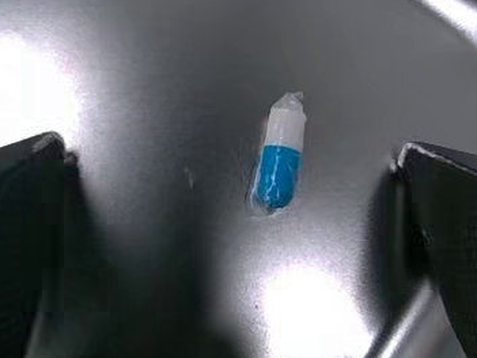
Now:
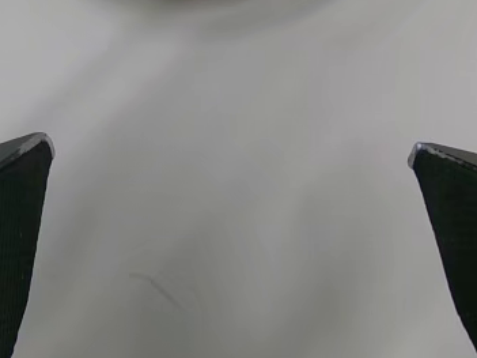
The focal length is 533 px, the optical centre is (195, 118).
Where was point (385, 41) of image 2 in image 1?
out of view
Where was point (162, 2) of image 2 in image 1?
out of view
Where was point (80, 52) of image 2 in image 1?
out of view
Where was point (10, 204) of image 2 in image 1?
on the gripper
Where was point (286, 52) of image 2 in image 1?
out of view
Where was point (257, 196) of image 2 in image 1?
out of view
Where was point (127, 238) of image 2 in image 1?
out of view
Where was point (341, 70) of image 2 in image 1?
out of view
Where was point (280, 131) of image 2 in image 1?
out of view
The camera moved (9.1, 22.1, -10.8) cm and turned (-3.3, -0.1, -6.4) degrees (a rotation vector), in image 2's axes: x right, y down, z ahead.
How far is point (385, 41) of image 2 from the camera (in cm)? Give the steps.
In image 1: out of view, so can't triangulate
Estimated depth ≈ 16.7 cm
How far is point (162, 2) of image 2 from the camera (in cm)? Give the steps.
In image 1: out of view, so can't triangulate
Estimated depth ≈ 16.7 cm
